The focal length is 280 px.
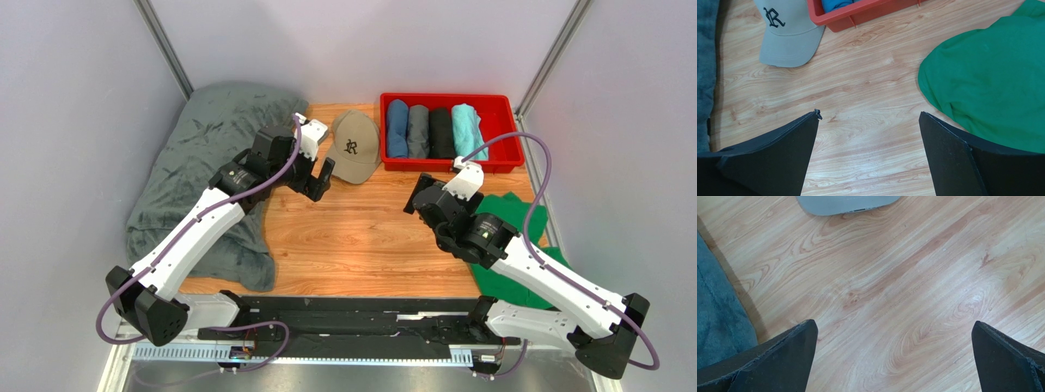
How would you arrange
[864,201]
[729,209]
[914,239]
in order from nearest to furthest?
[864,201], [914,239], [729,209]

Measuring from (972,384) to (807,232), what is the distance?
1.036 ft

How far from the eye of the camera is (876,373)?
1.274ft

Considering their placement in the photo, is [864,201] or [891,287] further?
[891,287]

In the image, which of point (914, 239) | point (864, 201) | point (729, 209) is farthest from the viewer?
point (729, 209)

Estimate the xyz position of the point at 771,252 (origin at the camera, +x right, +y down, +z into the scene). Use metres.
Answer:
(-0.141, -0.059, 0.409)

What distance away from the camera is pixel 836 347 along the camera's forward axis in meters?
0.395

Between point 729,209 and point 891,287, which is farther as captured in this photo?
point 729,209

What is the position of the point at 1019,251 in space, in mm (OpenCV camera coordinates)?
(212, -60, 376)

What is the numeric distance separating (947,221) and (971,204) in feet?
0.138

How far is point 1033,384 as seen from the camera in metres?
0.079

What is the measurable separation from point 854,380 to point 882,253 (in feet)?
0.597

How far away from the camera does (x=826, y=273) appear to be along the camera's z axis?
0.401 meters

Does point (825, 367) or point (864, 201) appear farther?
point (825, 367)

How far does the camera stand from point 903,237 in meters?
0.393

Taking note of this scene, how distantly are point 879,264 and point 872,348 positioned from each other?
0.117 meters

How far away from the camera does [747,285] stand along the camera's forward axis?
0.410 m

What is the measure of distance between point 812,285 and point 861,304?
7.6cm

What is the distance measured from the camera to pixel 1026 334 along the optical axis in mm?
370

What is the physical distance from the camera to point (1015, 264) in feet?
1.233

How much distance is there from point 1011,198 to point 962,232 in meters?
0.087

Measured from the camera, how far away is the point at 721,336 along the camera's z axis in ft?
1.092

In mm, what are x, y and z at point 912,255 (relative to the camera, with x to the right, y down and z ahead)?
(60, -54, 390)
